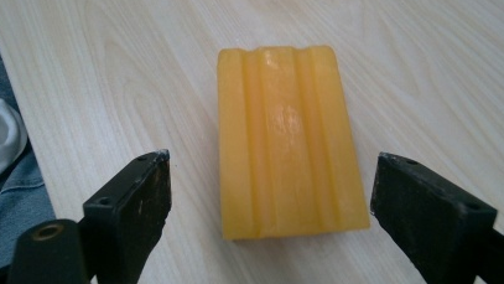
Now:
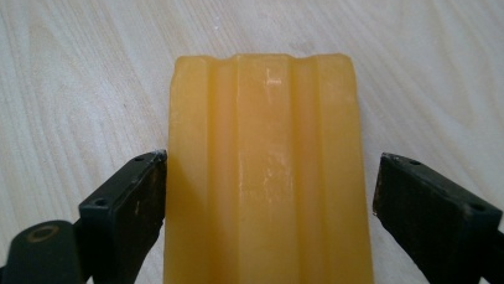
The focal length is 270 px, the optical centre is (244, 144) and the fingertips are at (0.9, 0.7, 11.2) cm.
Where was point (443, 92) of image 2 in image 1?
[398, 76]
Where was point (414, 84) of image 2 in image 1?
[377, 72]
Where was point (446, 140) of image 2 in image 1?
[404, 107]
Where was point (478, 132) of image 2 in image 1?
[425, 101]
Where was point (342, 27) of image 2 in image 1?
[324, 38]
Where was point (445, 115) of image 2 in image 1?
[401, 91]
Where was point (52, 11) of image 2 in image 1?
[120, 32]
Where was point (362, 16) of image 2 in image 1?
[337, 31]
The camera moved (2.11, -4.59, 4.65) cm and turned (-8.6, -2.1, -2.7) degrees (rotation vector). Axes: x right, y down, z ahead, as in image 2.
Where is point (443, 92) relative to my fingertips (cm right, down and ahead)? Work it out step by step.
Match in image 1: (398, 76)
Lens distortion: small
With the camera's turn undone = (398, 76) rotated by (8.6, 2.1, 2.7) degrees = (424, 37)
Disparity in y = 37 − 92 = -55 px
Pixels from centre = 37 − 144 = -107 px
Depth = (focal length × move down − pixels from centre × move ahead) ÷ disparity = (270 × (-4.59) − (-107) × 4.65) ÷ (-55) = (-1239.3 − (-497.55)) ÷ (-55) = -741.75 ÷ (-55) = 13.5 cm
Right of the camera ≈ 10.1 cm
Down from the camera ≈ -2.6 cm
From the fingertips = (right, down, depth) − fingertips = (10.1, -2.6, 13.5) − (0.9, 0.7, 11.2) = (9.2, -3.3, 2.3) cm
Between the fingers? no
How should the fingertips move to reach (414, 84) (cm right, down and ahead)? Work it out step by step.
Match in image 1: (377, 72)
Lens distortion: small
With the camera's turn undone = (377, 72) rotated by (8.6, 2.1, 2.7) degrees = (401, 32)
Disparity in y = 32 − 84 = -52 px
Pixels from centre = 32 − 144 = -112 px
Depth = (focal length × move down − pixels from centre × move ahead) ÷ disparity = (270 × (-4.59) − (-112) × 4.65) ÷ (-52) = (-1239.3 − (-520.8)) ÷ (-52) = -718.5 ÷ (-52) = 13.8 cm
Right of the camera = (x − centre x) × depth ÷ focal length = (414 − 244) × 13.8 ÷ 270 = 8.7 cm
Down from the camera = (y − centre y) × depth ÷ focal length = (84 − 144) × 13.8 ÷ 270 = -3.1 cm
From the fingertips = (right, down, depth) − fingertips = (8.7, -3.1, 13.8) − (0.9, 0.7, 11.2) = (7.8, -3.8, 2.6) cm
Between the fingers? no
